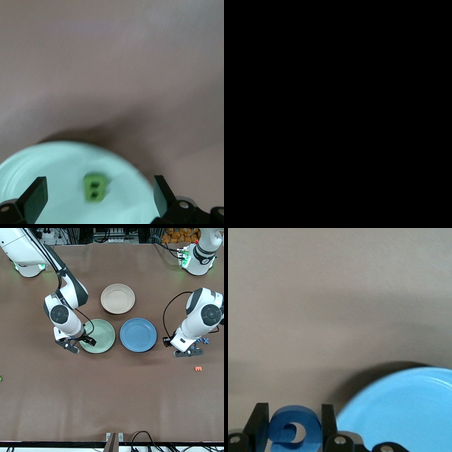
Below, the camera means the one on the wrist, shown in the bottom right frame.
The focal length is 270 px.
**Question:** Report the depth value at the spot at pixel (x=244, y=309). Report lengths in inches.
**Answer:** 9.4 in

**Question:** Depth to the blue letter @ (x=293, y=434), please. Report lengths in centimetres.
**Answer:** 15.2 cm

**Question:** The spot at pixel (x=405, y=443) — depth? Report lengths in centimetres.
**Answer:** 30.7 cm

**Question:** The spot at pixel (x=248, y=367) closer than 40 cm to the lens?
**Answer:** yes

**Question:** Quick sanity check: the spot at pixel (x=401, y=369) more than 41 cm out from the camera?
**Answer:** no

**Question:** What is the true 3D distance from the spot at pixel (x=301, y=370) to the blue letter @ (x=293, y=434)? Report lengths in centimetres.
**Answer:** 11.6 cm

